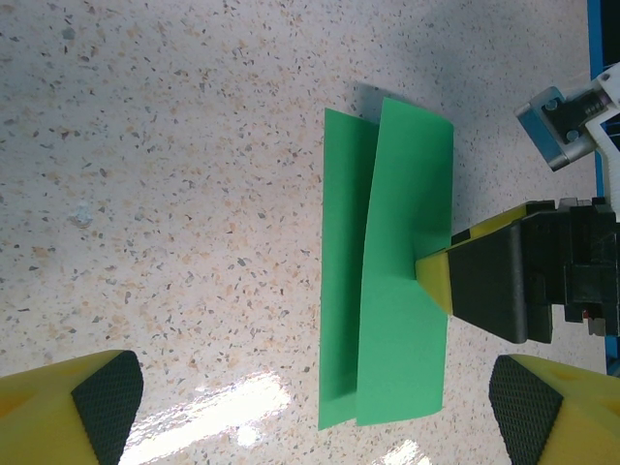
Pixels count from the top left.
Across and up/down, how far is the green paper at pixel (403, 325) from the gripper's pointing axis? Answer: 5.5 centimetres right, then 8.6 centimetres down
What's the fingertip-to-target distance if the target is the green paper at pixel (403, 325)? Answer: 15.5 centimetres
